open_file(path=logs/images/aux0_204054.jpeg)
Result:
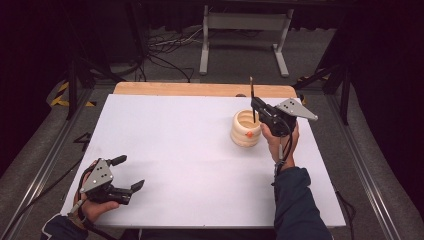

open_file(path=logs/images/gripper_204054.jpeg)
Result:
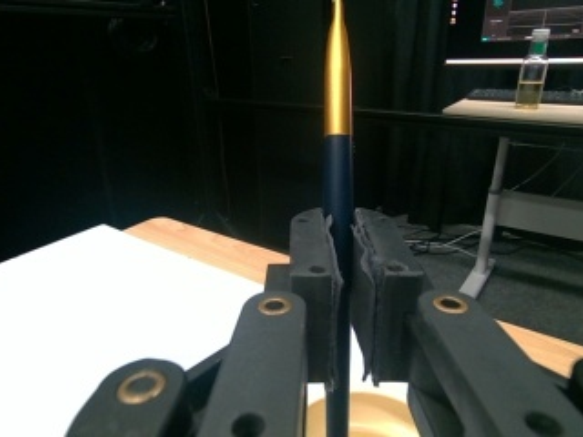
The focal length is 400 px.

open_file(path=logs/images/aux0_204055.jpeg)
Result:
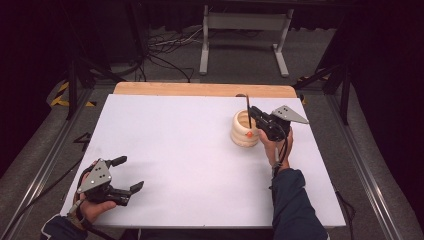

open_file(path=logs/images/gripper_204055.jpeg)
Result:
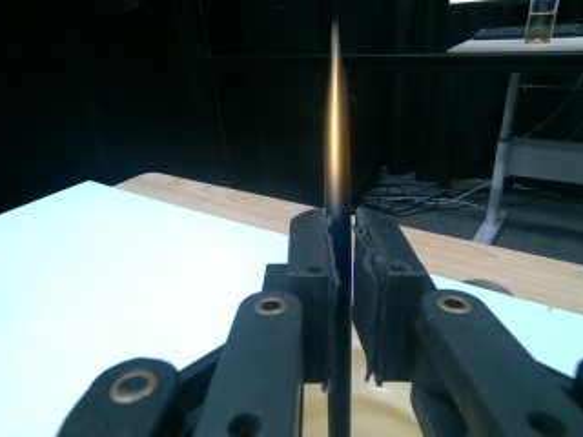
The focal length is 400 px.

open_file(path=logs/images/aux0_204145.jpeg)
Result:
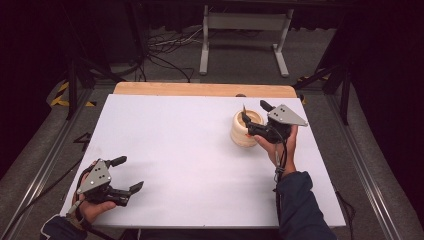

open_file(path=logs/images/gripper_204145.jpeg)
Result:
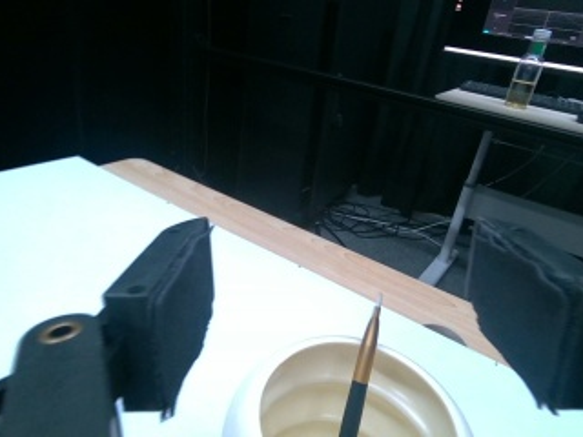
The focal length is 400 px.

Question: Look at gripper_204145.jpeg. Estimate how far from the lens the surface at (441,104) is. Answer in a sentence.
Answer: Seen from the camera, the surface at (441,104) lies at a depth of 3.3 feet.

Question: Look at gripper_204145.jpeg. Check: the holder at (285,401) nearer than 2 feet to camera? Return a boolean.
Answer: true

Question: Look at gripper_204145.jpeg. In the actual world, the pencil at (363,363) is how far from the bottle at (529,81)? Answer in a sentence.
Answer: Taking depth into account, the pencil at (363,363) and the bottle at (529,81) are 4.0 feet apart.

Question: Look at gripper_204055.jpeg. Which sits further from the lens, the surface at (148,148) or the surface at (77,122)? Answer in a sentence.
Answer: Seen from the camera, of the surface at (77,122) and the surface at (148,148) the further one is the surface at (148,148).

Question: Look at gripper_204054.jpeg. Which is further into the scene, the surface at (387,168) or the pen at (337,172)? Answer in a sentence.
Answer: Of the surface at (387,168) and the pen at (337,172), the more distant from the viewpoint is the surface at (387,168).

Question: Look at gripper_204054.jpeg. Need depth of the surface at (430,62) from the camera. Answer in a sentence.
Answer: The distance from the camera to the surface at (430,62) is 6.0 feet.

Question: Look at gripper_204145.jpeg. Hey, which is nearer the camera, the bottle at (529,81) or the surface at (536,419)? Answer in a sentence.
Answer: Of the bottle at (529,81) and the surface at (536,419), the camera is closer to the surface at (536,419).

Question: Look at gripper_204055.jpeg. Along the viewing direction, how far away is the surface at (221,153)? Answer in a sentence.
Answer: The camera depth at the surface at (221,153) is 5.1 feet.

